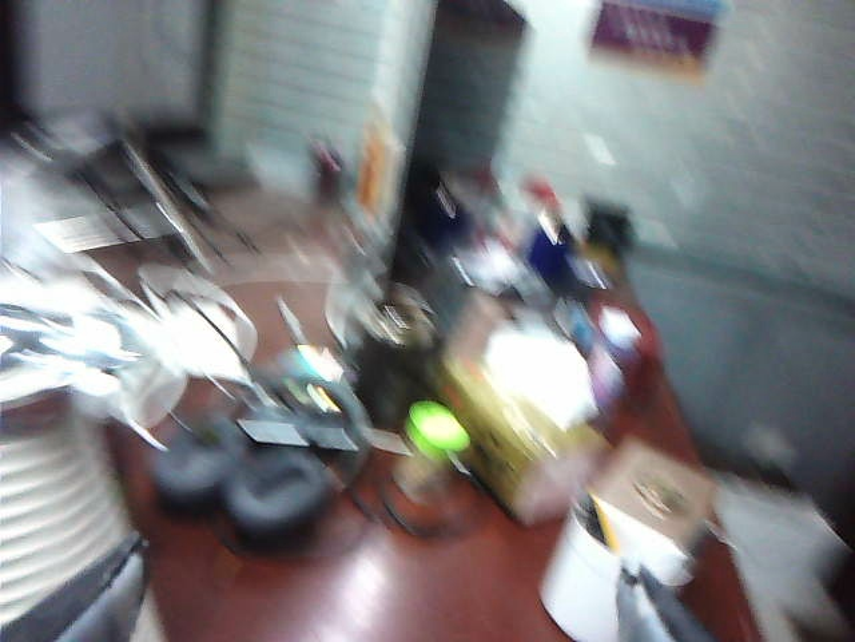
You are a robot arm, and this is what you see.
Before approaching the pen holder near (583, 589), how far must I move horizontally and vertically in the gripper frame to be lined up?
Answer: right 11.8 centimeters; down 33.0 centimeters
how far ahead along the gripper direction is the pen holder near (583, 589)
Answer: roughly 24.9 centimeters
